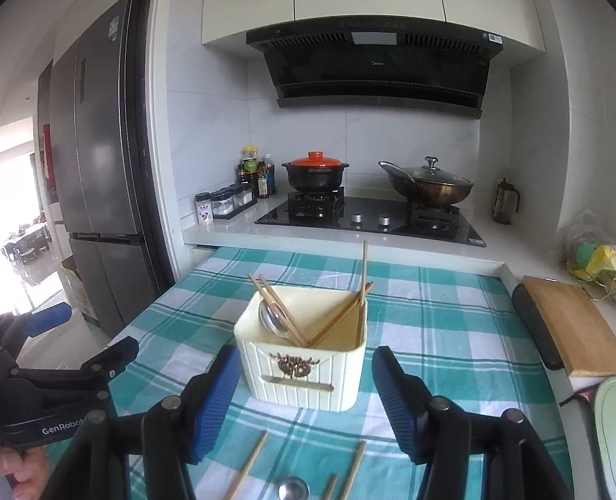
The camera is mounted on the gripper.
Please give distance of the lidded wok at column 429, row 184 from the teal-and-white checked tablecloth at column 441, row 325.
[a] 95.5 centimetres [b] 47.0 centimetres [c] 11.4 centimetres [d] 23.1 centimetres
b
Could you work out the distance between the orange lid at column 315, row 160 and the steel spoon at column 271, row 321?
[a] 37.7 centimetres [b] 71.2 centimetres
b
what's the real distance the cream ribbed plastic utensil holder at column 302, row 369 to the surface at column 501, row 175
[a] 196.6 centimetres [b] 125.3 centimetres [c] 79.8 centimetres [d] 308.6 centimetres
b
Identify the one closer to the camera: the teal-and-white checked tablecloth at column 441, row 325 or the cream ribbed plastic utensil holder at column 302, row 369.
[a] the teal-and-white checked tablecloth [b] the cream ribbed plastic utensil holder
b
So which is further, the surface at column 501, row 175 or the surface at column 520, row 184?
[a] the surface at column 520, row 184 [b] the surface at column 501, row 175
b
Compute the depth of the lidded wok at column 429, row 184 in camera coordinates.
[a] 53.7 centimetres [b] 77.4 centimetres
b
